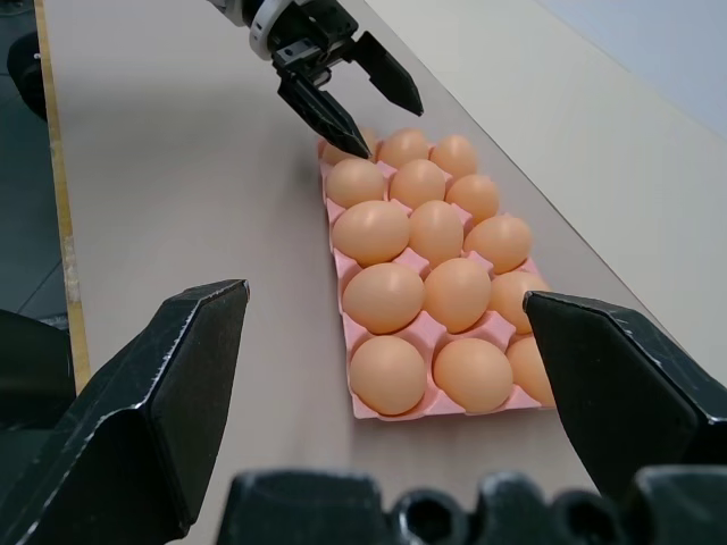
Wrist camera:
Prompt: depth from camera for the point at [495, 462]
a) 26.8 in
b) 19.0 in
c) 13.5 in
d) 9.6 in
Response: d

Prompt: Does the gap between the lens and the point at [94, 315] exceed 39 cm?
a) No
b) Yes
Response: a

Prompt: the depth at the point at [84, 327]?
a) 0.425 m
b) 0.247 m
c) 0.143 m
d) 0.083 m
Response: b

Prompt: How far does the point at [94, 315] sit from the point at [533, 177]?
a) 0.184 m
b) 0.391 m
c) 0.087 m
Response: b

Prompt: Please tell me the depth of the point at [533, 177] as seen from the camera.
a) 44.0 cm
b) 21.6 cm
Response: a

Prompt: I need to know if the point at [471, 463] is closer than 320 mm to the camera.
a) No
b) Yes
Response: b

